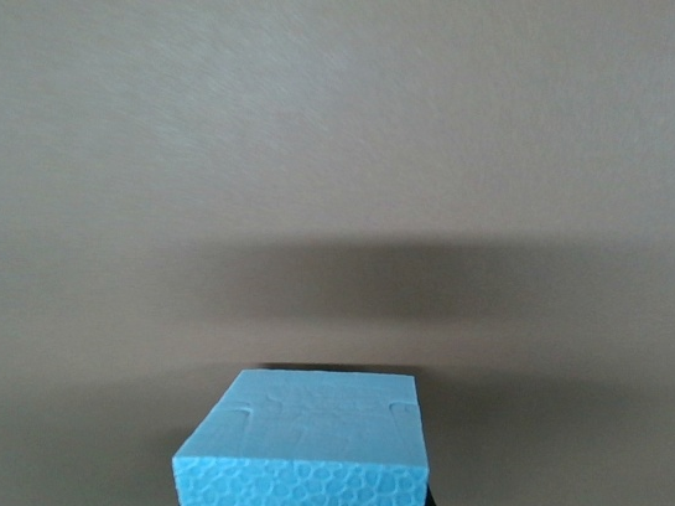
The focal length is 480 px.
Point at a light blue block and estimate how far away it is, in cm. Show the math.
Location: (302, 474)
Edges: (176, 482), (426, 482)
Span in pixels = 426 − 176 = 250 px
Physical span ≈ 5.8 cm
Distance from the camera = focal length × physical span / span in pixels = 480 × 5.8 / 250 = 11.1 cm
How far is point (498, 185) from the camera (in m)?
0.167
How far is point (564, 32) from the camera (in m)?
0.155
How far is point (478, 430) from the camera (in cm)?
19.2
